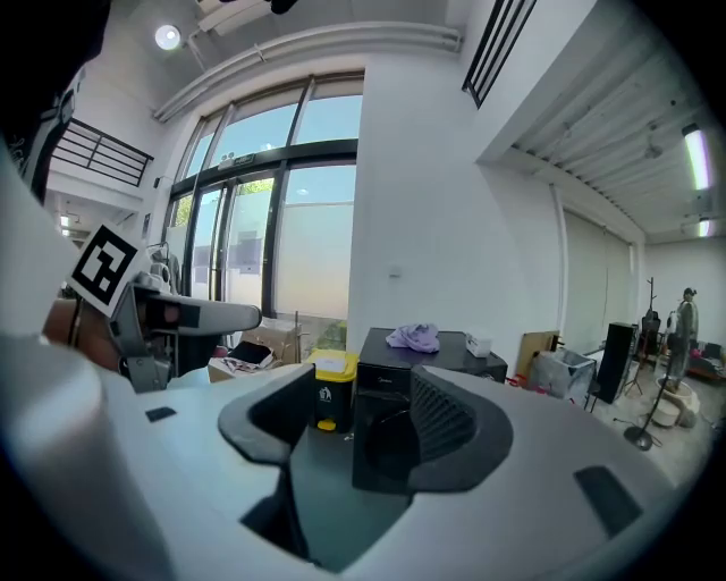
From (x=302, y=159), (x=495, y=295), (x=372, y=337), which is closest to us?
(x=372, y=337)

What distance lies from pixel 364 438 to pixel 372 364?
33.7 centimetres

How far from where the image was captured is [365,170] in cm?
136.2

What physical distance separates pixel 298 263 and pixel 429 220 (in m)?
1.317

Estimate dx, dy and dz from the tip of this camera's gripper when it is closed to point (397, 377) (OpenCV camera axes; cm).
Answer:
(12.1, 26.8, 43.0)

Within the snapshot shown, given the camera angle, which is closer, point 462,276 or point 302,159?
point 462,276

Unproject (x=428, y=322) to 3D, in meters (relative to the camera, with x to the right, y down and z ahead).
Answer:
(0.524, 0.321, 1.333)

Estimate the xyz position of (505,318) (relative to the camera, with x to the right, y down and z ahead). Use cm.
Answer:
(129.4, 31.7, 129.0)

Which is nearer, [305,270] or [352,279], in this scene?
[352,279]

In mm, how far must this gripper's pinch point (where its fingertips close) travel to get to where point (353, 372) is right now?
1042

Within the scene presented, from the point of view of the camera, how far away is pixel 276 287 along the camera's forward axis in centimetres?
172.1

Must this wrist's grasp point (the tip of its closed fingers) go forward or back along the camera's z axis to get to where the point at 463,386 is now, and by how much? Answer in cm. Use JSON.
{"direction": "back", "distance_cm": 4.7}

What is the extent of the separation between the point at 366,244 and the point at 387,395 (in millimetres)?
1102

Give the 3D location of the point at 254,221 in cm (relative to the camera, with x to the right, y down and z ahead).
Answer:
(-129.8, -73.4, 175.1)

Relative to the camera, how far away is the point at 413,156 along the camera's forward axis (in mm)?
1332

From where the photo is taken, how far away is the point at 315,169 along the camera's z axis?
5.629 ft

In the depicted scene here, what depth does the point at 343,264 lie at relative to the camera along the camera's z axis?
1644mm

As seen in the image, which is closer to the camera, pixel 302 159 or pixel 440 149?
pixel 440 149

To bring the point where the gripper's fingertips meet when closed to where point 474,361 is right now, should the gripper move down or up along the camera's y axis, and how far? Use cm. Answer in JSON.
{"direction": "down", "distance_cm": 24.6}

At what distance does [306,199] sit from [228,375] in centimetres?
176.9

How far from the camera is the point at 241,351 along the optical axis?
111.3 centimetres

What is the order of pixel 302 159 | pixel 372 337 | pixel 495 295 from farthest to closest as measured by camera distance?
pixel 302 159 → pixel 495 295 → pixel 372 337

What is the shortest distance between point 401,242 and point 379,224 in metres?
0.233

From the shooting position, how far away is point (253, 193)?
1.765 m

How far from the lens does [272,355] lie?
1.169 meters

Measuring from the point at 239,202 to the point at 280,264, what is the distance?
3.592ft

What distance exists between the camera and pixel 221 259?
174.8cm
